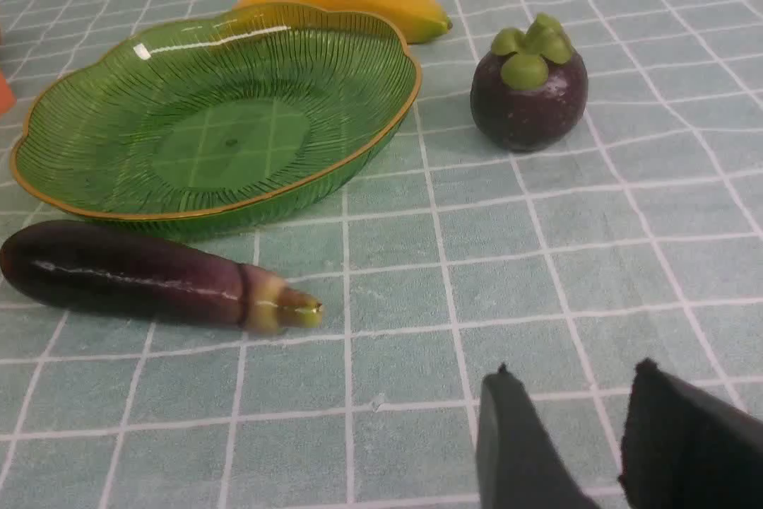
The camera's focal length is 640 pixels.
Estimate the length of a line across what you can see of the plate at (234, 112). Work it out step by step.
True size ≈ 24.0 cm
Opposite edges: (10, 165), (420, 81)
Apparent size = √((420 - 10)² + (165 - 81)²) = 419 px
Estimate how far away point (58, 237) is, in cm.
31.0
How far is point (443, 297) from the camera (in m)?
0.296
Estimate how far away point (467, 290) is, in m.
0.297
